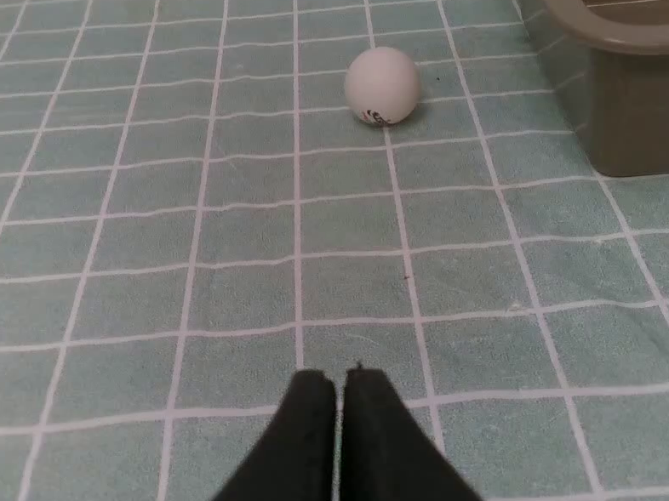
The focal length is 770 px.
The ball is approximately 3.9cm in width.
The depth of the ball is 38.5cm.
